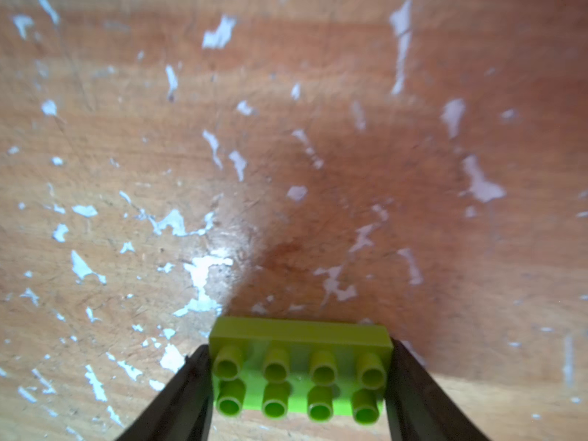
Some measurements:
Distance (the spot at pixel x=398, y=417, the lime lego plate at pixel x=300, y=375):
4 centimetres
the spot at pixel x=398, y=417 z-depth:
6 centimetres
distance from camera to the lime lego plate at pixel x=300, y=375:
9 centimetres
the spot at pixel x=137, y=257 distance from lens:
10 centimetres
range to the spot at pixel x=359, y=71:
7 centimetres
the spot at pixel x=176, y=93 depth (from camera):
8 centimetres
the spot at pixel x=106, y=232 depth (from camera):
10 centimetres
